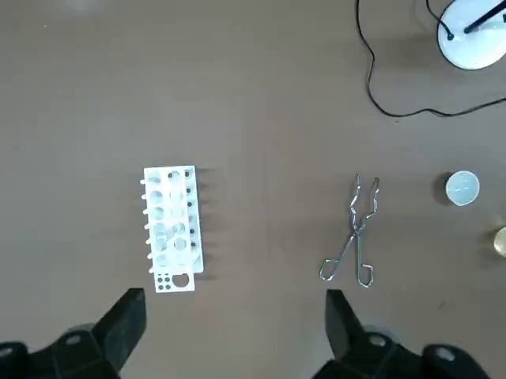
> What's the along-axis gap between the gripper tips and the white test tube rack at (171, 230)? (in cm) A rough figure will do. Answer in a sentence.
For the fingertips to be even with the white test tube rack, the arm must advance 37 centimetres.
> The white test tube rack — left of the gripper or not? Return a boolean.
True
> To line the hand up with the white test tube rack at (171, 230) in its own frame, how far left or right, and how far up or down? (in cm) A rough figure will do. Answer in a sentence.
It's 14 centimetres to the left and 6 centimetres down in the gripper's frame.
